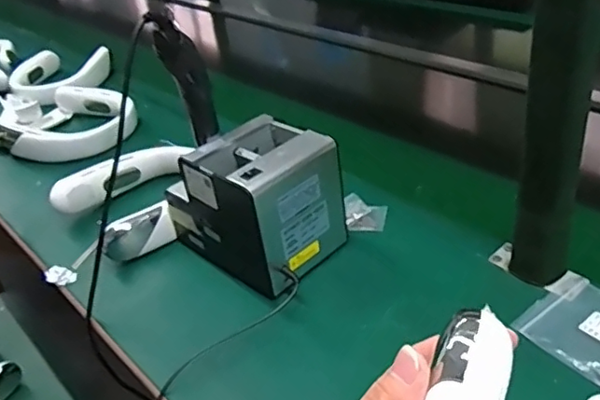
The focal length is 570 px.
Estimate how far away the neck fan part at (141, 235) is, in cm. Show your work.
Endpoints: (104, 249), (172, 220)
Actual size ≈ 9.3 cm
Size in the image = √((172 − 104)² + (249 − 220)²) = 74 px
Distance from the camera = focal length × actual size / size in the image = 570 × 9.3 / 74 = 71.6 cm
